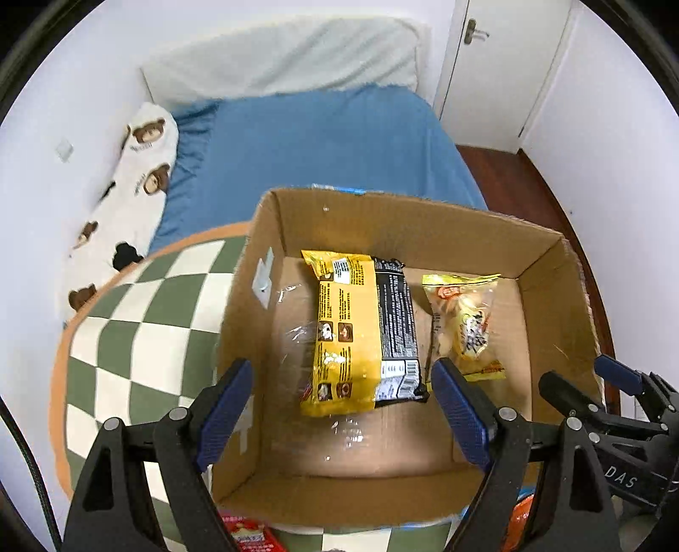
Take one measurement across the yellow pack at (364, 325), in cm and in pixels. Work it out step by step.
True size ≈ 15.5 cm
Opposite edges: (364, 411), (365, 254)
Apparent size = √((365 - 364)² + (411 - 254)²) = 157 px
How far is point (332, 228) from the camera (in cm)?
25.4
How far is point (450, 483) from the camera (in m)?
0.171
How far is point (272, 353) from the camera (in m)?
0.255
